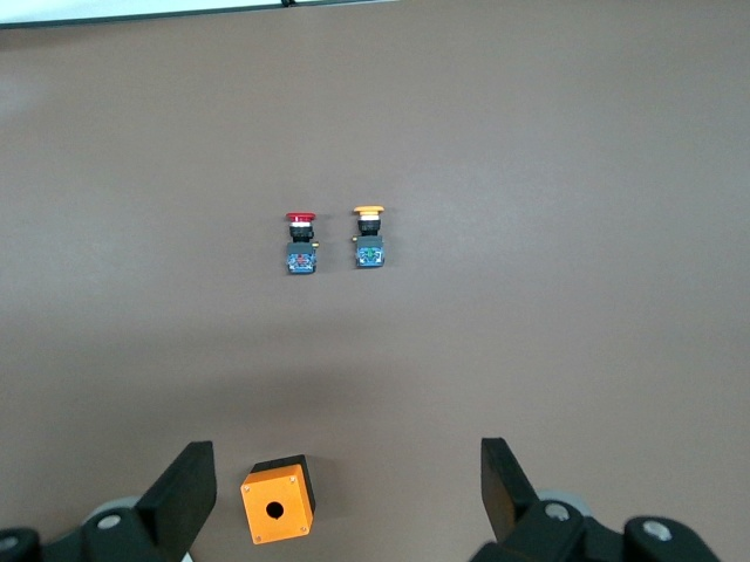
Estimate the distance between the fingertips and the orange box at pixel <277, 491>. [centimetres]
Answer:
44.9
